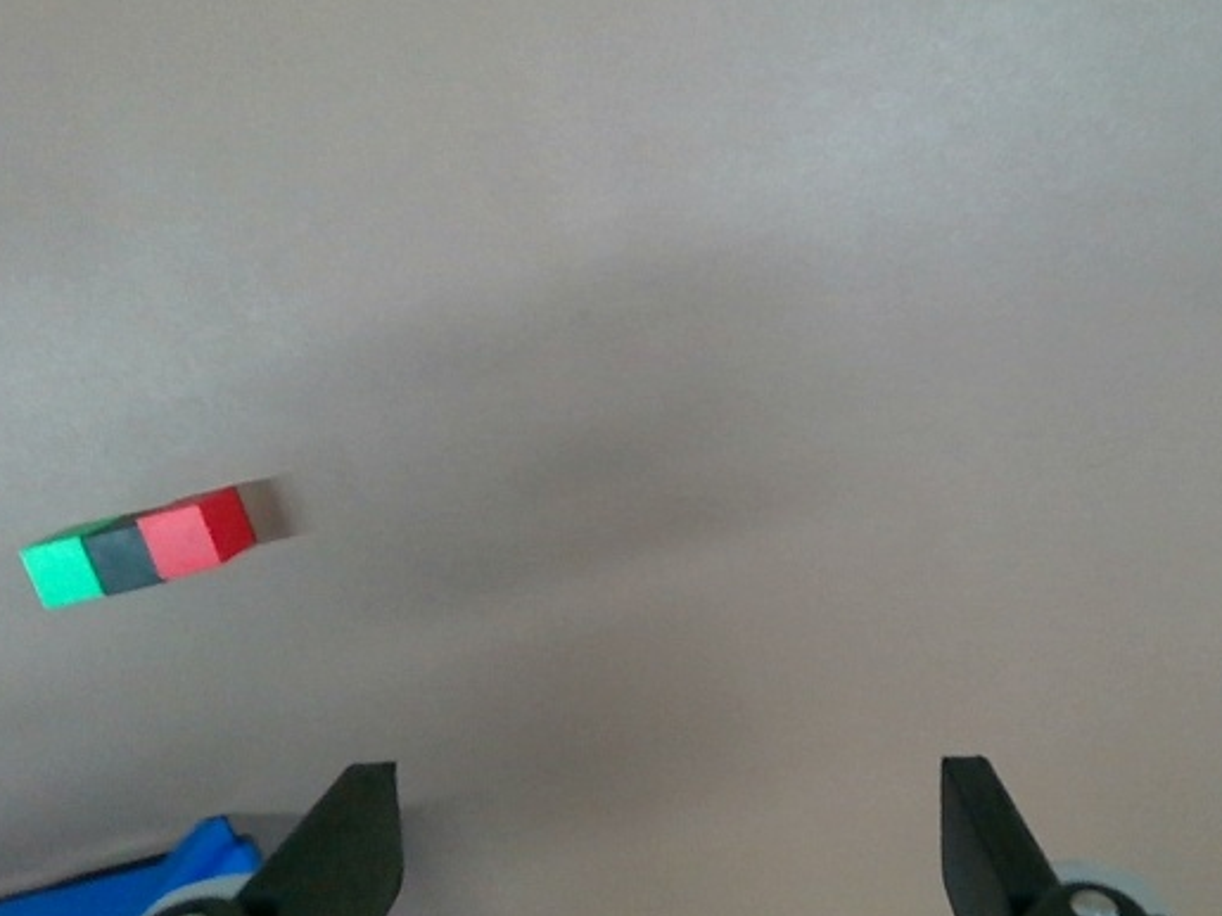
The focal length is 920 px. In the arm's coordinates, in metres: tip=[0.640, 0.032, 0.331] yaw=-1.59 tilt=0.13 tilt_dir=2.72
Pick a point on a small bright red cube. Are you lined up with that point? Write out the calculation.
Small bright red cube: at (195, 535)
Going straight down, the gripper lands at: (736, 404)
Offset right in the picture ≈ -0.281 m
Offset up in the picture ≈ -0.061 m
Picture right, in the arm's axes = (cos(yaw), sin(yaw)) = (cos(-1.59), sin(-1.59)) = (-0.019, -1.000)
Picture up, in the arm's axes = (-sin(yaw), cos(yaw)) = (1.000, -0.019)
Move = offset right × picture right + offset up × picture up = -0.281 × (-0.019, -1.000) + (-0.061) × (1.000, -0.019) = (-0.056, 0.282) m
New position = tip + move = (0.640, 0.032) + (-0.056, 0.282) = (0.584, 0.314) m
Length of the move = √((-0.056)² + 0.282²) = 0.288 m
Lined up (within 0.02 m)? 0.288 ≥ 0.02, so no
